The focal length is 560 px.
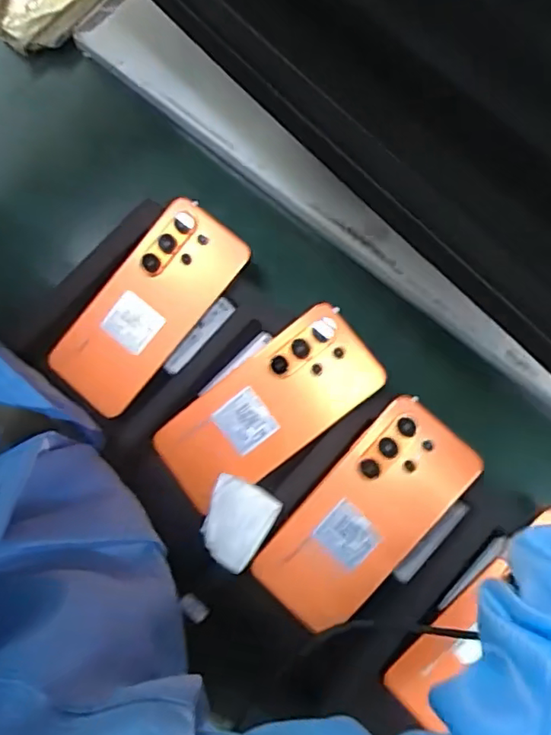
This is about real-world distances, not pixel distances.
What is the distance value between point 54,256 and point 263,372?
0.651 ft

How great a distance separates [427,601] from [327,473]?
0.11 meters

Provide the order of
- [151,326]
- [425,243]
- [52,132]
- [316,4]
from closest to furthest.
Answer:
[316,4] < [425,243] < [151,326] < [52,132]

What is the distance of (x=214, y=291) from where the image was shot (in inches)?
17.30

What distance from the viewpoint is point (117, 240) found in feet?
1.52

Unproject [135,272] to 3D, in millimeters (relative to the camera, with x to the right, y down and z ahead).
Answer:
(-109, -74, 439)

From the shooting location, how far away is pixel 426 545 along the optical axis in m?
0.42

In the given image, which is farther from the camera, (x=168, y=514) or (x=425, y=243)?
(x=168, y=514)

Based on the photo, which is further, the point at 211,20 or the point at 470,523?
the point at 470,523

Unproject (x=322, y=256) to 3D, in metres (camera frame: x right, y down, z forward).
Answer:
(0.040, -0.094, 0.476)

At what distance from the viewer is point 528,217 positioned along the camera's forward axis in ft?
0.70

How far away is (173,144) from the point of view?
504 mm

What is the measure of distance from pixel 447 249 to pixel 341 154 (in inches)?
3.02

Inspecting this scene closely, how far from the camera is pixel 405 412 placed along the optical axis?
1.325 feet

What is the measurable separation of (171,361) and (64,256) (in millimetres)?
123

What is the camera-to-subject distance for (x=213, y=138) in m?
0.48

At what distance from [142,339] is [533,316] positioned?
0.936 ft

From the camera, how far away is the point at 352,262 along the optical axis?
18.51 inches

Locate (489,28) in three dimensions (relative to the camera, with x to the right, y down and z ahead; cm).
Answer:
(6.0, -9.4, 15.7)

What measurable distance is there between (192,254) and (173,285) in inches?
1.12

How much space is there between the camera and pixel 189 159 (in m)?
0.50

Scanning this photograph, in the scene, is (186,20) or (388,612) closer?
(186,20)

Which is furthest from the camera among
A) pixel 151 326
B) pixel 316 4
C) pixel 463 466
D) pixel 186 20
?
pixel 151 326
